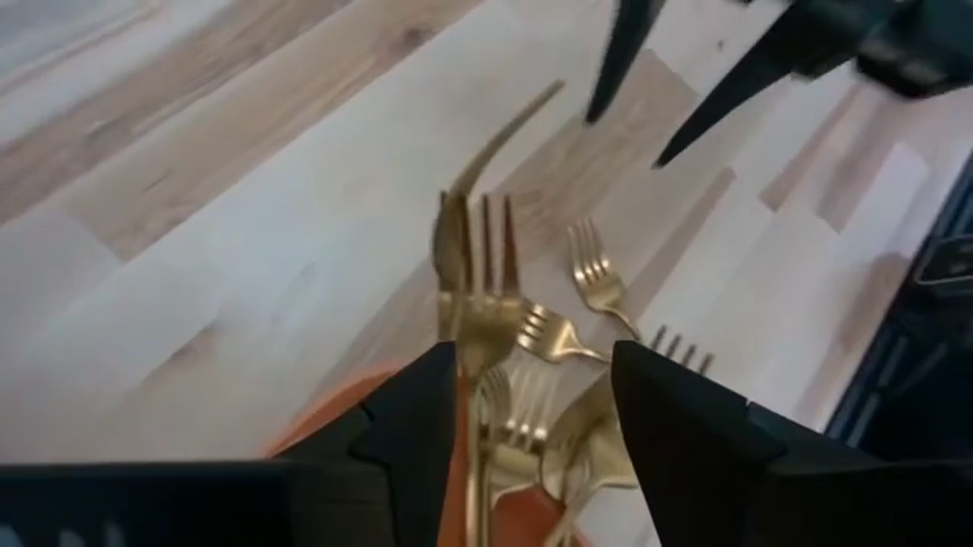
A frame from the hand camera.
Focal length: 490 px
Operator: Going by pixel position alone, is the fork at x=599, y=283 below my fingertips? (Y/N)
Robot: N
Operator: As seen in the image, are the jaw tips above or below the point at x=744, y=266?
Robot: below
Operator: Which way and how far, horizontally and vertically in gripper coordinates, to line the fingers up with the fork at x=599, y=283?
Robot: right: 0.049 m, down: 0.040 m
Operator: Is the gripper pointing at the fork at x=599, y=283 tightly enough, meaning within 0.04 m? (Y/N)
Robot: N
